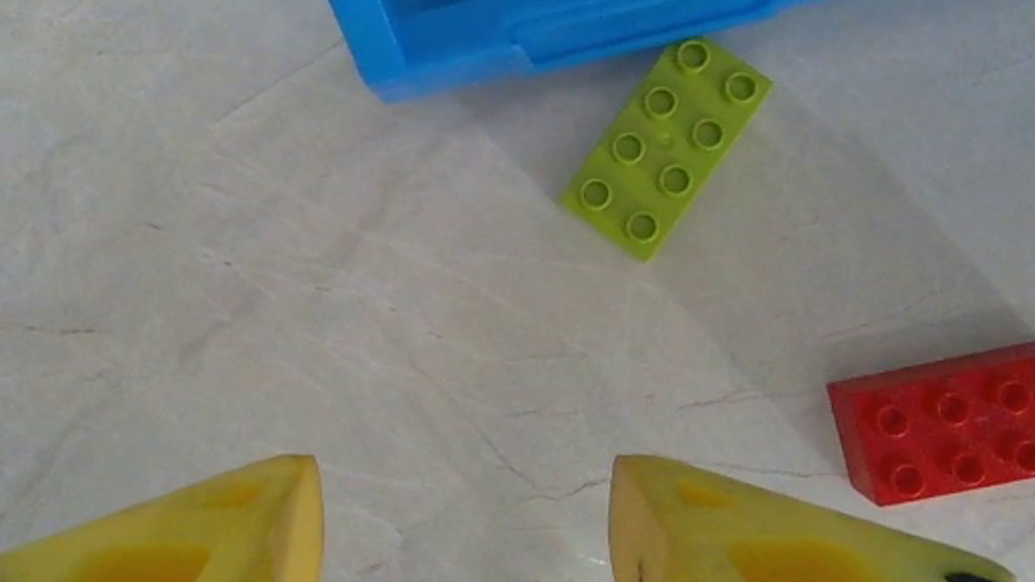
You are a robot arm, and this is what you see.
Operator: how long the loose lime brick at column 665, row 148 is? In cm, please. Answer in a sentence.
Robot: End to end, the loose lime brick at column 665, row 148 spans about 6.4 cm.
Operator: I'm curious how wide the loose lime brick at column 665, row 148 is. In cm, please. Answer in a sentence.
Robot: The loose lime brick at column 665, row 148 measures 3.1 cm across.
Operator: How much distance separates the camera from the loose lime brick at column 665, row 148? In cm, please. Answer in a sentence.
Robot: The loose lime brick at column 665, row 148 sits 22.6 cm from the camera.
Operator: Checking: how far is the loose lime brick at column 665, row 148 from the red brick at column 973, row 419? In cm, please. Reply in plain English.
Robot: Straight-line distance, the loose lime brick at column 665, row 148 to the red brick at column 973, row 419: 11.1 cm.
